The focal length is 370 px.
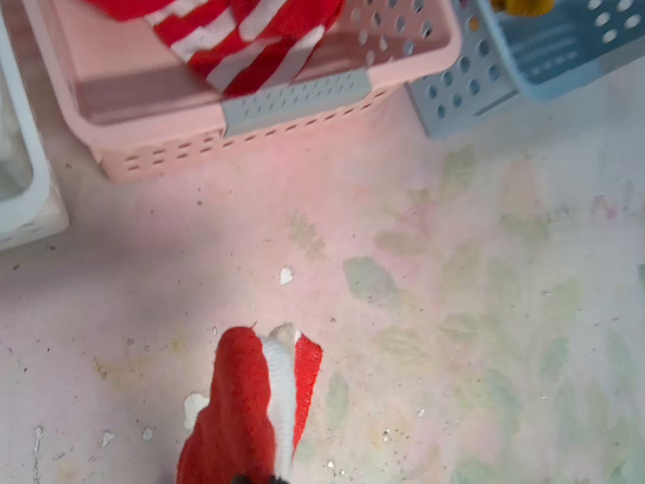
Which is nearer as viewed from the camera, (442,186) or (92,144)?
(92,144)

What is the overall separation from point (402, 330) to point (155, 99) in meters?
0.227

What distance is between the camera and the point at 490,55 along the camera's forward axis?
0.829 ft

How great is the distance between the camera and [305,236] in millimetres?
264

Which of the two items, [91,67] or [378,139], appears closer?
[91,67]

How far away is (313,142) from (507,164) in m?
0.175

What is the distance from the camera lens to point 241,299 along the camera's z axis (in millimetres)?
238

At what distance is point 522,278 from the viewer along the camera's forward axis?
341mm

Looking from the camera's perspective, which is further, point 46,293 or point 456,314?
point 456,314

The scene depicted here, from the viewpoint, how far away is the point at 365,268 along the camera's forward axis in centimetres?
28.0

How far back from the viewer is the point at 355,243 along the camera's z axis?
279 millimetres

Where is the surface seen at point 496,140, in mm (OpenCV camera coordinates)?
(140, -77, 351)

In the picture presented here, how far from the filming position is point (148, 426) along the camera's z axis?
0.202 m

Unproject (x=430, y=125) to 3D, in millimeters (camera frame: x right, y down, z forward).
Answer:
(78, -82, 313)

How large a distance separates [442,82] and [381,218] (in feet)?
0.314

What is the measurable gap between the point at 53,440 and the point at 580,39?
19.80 inches

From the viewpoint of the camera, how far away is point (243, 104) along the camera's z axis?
6.74 inches
